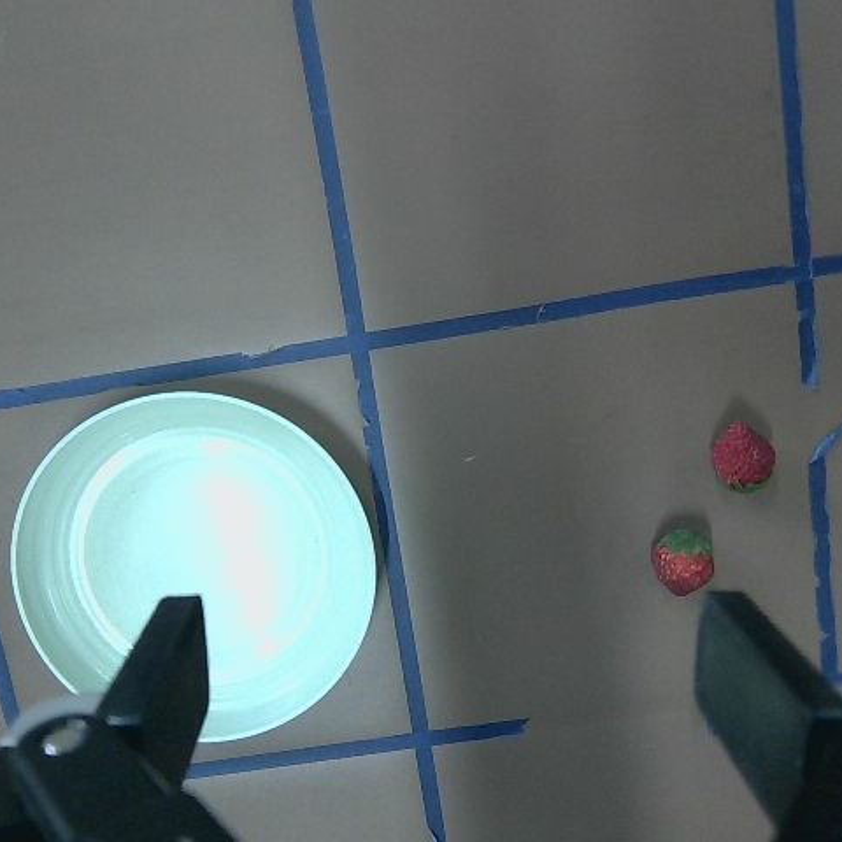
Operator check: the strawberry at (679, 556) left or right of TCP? Right, I think.
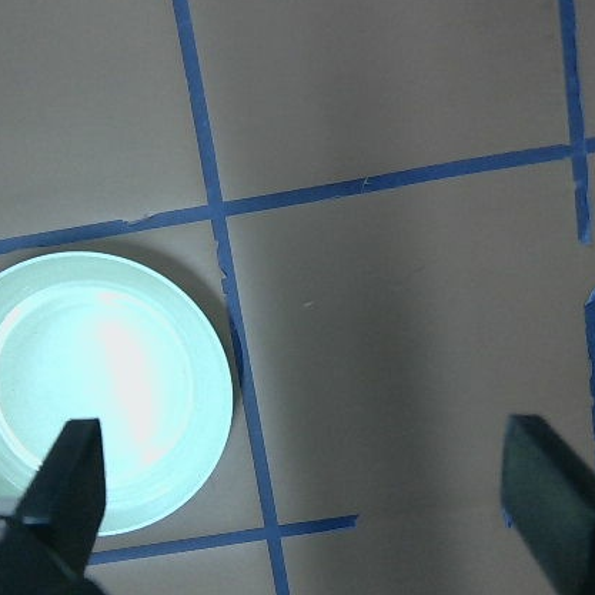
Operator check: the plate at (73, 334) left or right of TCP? Left, I think.
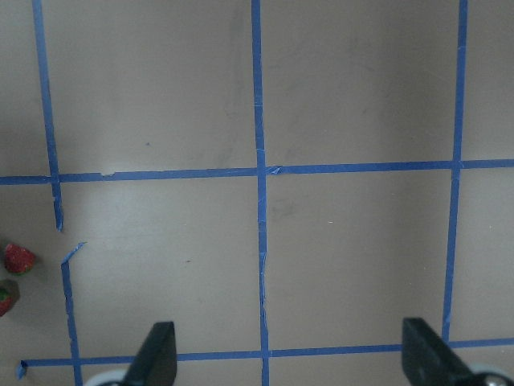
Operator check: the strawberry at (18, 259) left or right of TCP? Left, I think.
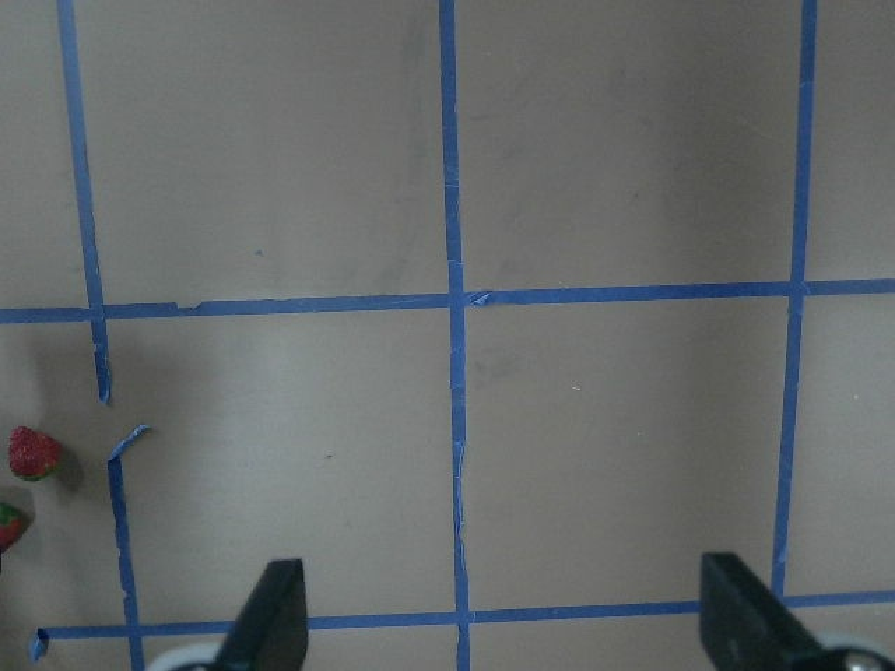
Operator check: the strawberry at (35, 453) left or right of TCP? Left, I think.
